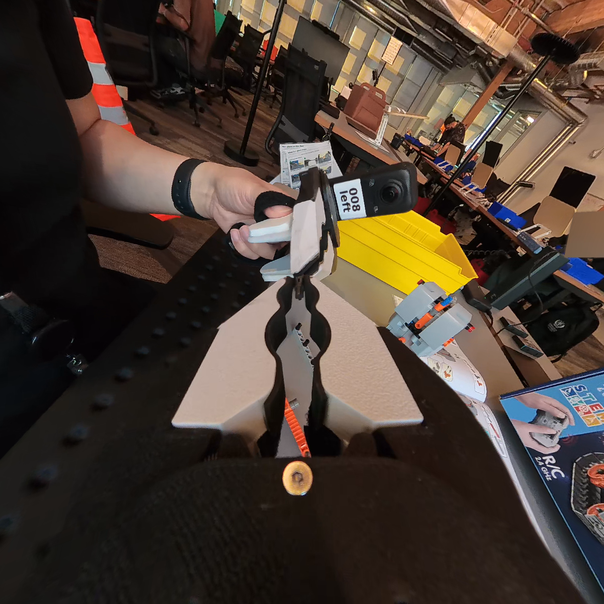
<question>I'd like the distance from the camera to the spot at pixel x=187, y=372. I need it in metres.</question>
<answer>0.078</answer>
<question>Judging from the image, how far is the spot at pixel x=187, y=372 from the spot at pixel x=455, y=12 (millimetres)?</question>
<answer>7353</answer>
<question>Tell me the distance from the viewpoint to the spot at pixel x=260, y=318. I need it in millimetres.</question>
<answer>101</answer>
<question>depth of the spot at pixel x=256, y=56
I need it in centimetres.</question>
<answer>370.2</answer>
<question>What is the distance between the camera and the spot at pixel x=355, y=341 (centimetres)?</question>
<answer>9.0</answer>
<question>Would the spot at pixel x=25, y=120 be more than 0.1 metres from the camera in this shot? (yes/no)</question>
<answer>Yes</answer>
